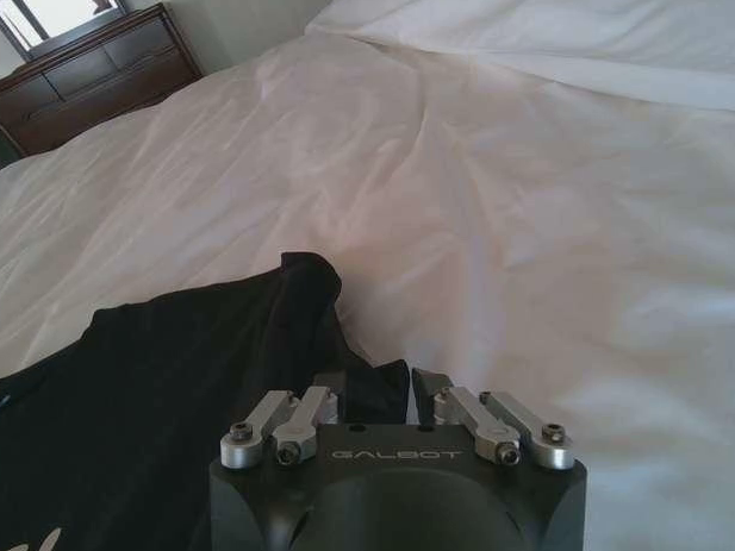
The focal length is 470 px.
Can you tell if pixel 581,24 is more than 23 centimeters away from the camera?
yep
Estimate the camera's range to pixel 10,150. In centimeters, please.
around 269.0 centimeters
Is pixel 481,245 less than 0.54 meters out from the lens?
yep
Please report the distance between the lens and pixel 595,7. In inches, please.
around 16.8 inches
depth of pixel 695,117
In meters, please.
around 0.336 meters
